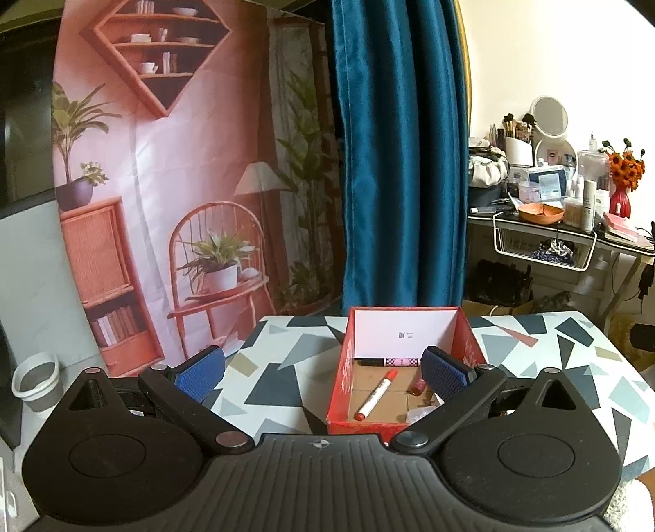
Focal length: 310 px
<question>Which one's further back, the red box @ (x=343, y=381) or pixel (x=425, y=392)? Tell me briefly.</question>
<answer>Farther: pixel (x=425, y=392)</answer>
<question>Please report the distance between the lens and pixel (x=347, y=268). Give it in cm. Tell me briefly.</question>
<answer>Approximately 80.2 cm.</answer>
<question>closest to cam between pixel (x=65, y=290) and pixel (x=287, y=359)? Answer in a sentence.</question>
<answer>The nearer one is pixel (x=287, y=359).</answer>
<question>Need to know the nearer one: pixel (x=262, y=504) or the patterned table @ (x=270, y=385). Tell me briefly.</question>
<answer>Pixel (x=262, y=504), I think.</answer>
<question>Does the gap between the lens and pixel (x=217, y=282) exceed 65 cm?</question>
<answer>Yes.</answer>
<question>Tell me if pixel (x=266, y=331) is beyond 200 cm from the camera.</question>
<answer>No.</answer>
